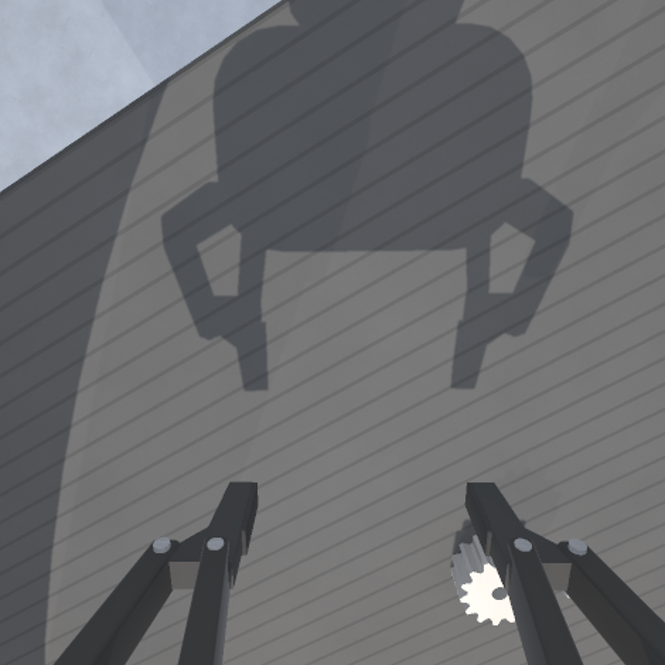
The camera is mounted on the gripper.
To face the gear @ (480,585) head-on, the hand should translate 51 mm to the right and 58 mm down.
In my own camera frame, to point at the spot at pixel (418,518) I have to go down.
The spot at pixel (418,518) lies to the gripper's right.
